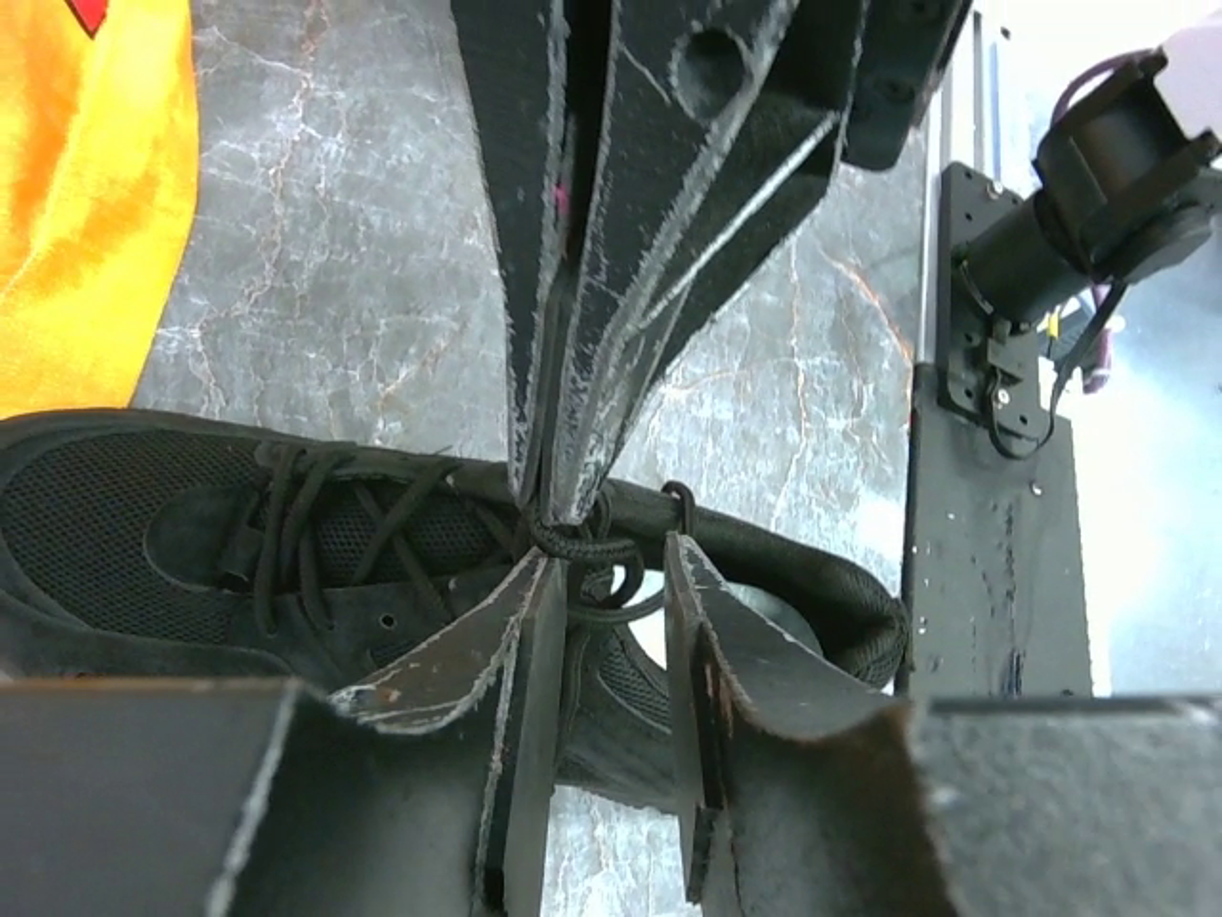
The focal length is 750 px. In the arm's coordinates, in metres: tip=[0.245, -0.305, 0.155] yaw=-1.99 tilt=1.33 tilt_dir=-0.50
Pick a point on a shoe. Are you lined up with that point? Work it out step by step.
Shoe: pixel (176, 545)
Spot straight below the gripper: (487, 669)
Gap right in the image ≈ -0.093 m
Gap up in the image ≈ 0.014 m
Image right, in the arm's axes = (cos(yaw), sin(yaw)) = (cos(-1.99), sin(-1.99)) = (-0.407, -0.913)
Image up, in the arm's axes = (-sin(yaw), cos(yaw)) = (0.913, -0.407)
Move = gap right × image right + gap up × image up = -0.093 × (-0.407, -0.913) + 0.014 × (0.913, -0.407) = (0.051, 0.079) m
Target = tip + move = (0.245, -0.305) + (0.051, 0.079) = (0.296, -0.226) m
Distance to move = √(0.051² + 0.079²) = 0.094 m
Lined up (within 0.02 m)? 0.094 ≥ 0.02, so no
